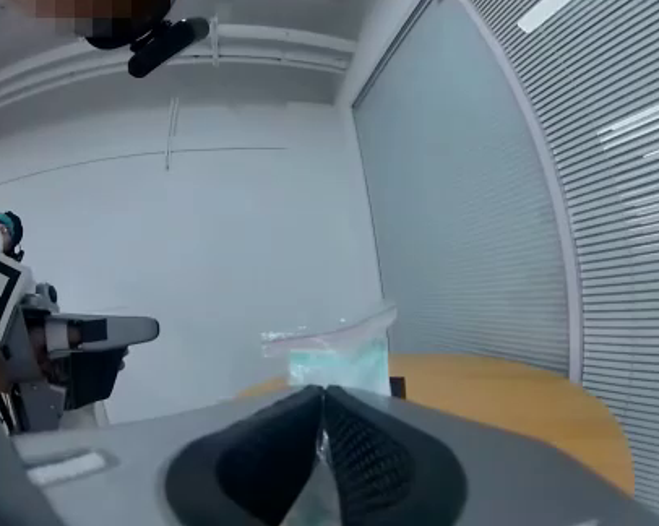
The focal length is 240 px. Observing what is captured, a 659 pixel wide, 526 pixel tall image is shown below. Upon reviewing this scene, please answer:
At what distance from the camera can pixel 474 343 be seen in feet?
3.036

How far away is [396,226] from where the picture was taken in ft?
4.684

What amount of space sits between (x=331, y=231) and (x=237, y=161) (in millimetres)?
918

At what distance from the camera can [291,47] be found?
5.040 feet

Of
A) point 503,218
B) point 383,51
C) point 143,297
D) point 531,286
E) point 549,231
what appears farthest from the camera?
point 143,297

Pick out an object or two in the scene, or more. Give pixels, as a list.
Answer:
- package (331,357)

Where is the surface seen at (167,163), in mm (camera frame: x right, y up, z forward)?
(-1227, 767, 1592)

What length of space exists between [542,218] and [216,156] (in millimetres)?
2009

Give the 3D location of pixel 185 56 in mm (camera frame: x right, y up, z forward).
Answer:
(-1052, 1540, 1334)

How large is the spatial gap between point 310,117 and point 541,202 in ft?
6.439

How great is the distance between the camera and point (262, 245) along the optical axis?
67.19 inches

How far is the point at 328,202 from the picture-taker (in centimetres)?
191.7

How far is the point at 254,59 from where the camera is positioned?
1.533 metres

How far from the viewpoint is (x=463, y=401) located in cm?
53.1

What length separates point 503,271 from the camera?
793mm

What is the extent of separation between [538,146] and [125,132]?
2.593 metres

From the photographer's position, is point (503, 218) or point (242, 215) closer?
point (503, 218)

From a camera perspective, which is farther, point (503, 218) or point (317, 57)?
point (317, 57)
